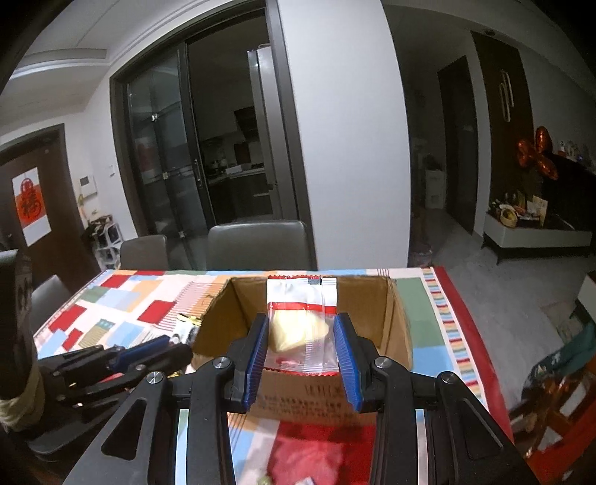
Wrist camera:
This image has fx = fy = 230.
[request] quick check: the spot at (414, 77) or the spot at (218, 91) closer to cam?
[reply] the spot at (414, 77)
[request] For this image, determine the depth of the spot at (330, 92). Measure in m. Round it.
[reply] ~1.0 metres
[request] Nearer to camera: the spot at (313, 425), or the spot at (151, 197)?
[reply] the spot at (313, 425)
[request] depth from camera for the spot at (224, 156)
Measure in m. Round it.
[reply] ~3.6 metres
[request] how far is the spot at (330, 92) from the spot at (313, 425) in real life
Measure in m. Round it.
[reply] ~1.3 metres
